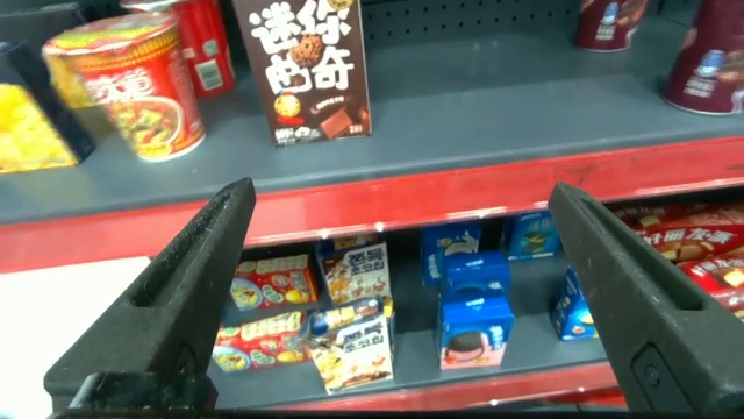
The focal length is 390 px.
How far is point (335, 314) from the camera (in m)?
0.512
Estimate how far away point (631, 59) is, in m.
0.440
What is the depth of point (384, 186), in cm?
30.8
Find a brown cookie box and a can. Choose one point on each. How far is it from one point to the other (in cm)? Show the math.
Brown cookie box: pixel (303, 42), depth ~ 29.2 cm
Can: pixel (120, 50), depth ~ 28.1 cm
Difference across the image ~ 13.3 cm
Depth difference = 29.2 - 28.1 = 1.1 cm
Total distance = sqrt(difference across the image**2 + depth difference**2) = sqrt(13.3**2 + 1.1**2) = 13.3 cm
